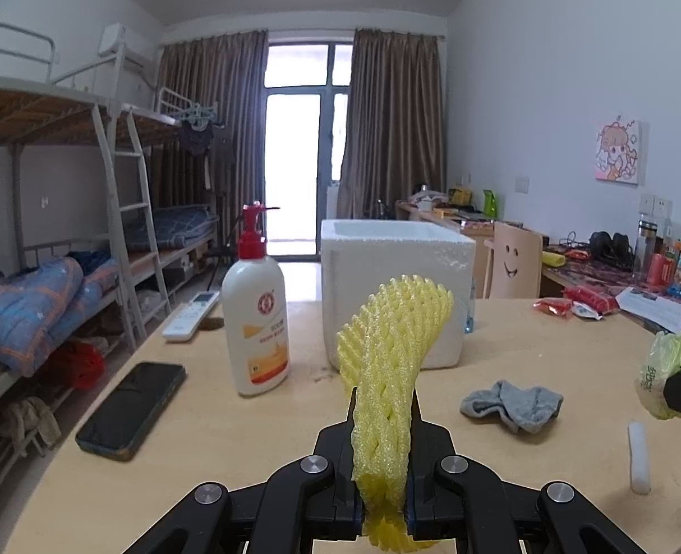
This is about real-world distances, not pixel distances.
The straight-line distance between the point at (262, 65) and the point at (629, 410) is 4.10 m.
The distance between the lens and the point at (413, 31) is 3.20 m.
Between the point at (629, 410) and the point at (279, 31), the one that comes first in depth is the point at (629, 410).
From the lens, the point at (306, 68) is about 3.44 m away.
